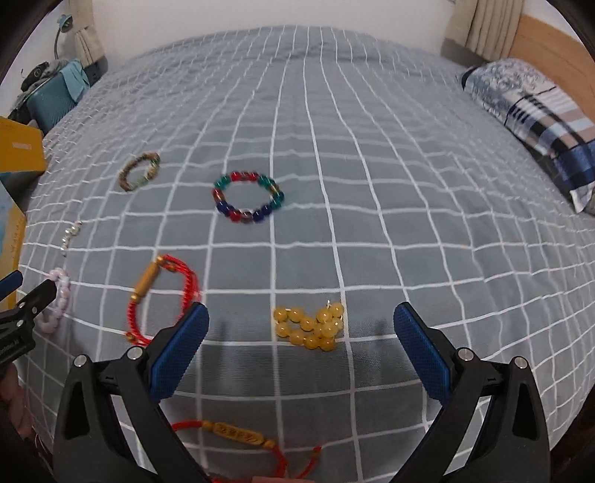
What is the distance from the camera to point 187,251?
0.163 metres

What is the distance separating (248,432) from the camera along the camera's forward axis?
9.6 centimetres

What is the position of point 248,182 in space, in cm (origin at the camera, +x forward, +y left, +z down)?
(20.7, 5.2, -5.6)

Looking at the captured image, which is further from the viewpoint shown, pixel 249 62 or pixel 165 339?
pixel 249 62

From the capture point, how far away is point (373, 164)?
22.9 centimetres

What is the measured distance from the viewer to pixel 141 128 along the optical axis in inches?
11.27

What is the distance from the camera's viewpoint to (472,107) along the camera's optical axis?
18.27 inches

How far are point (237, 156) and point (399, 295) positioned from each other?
206mm

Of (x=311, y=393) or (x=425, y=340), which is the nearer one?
(x=425, y=340)

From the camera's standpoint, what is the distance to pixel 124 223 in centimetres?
17.1

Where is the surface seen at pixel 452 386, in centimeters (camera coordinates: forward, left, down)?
(5.3, -4.9, 4.8)

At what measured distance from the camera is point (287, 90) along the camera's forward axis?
1.221ft

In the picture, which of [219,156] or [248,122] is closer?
[219,156]

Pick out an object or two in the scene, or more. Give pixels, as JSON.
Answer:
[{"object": "red cord bracelet", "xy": [160, 297]}]

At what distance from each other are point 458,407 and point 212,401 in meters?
0.130

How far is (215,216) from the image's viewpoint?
0.184 meters

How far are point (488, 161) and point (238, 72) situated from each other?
587 mm

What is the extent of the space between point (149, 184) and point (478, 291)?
0.339 metres
